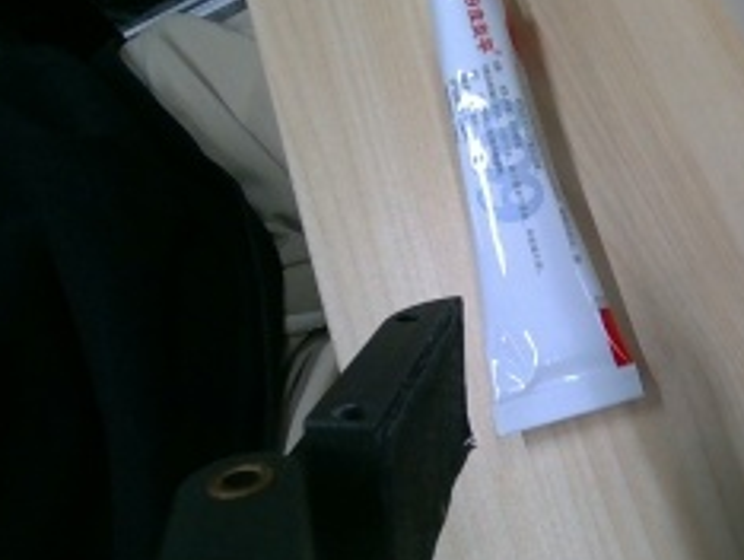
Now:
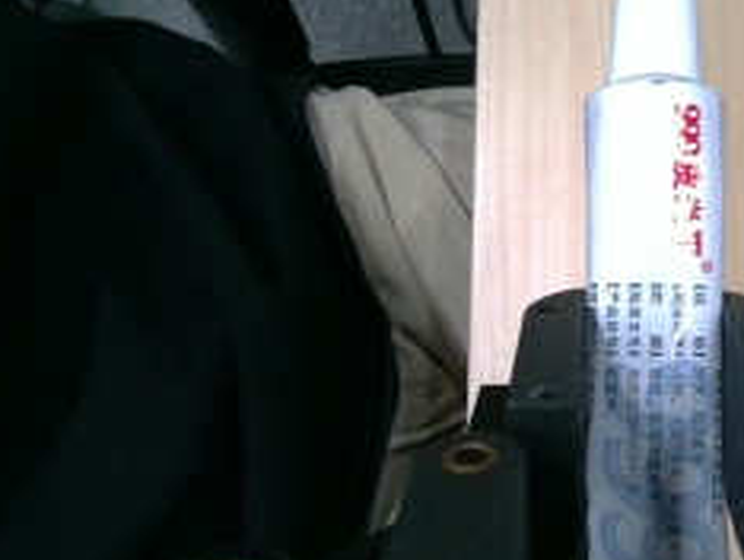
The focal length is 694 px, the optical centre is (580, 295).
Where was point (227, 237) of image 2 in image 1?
[6, 113]
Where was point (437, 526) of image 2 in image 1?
on the gripper
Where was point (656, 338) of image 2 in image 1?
moved
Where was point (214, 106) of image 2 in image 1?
[13, 65]
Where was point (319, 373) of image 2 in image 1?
[153, 228]
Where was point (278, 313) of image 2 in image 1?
[76, 161]
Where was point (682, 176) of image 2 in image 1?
moved
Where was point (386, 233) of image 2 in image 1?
[225, 125]
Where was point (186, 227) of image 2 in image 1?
out of view
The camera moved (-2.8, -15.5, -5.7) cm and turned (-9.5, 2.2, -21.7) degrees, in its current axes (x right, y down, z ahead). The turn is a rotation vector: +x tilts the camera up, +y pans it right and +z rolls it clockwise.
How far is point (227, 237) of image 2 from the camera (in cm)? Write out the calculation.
In image 1: (6, 113)
Lens distortion: small
Corrected for the turn = (6, 113) rotated by (9.5, -2.2, 21.7) degrees = (51, -259)
Disparity in y = -259 − 237 = -496 px
Pixels from centre = -259 − 295 = -554 px
Depth = (focal length × move down − pixels from centre × move ahead) / disparity = (694 × (-15.5) − (-554) × (-5.7)) / (-496) = (-10757 − 3157.8) / (-496) = -13914.8 / (-496) = 28.1 cm
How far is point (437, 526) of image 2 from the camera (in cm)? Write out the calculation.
In image 1: it moves with the camera, so can't triangulate
Depth by eye ≈ 5.7 cm
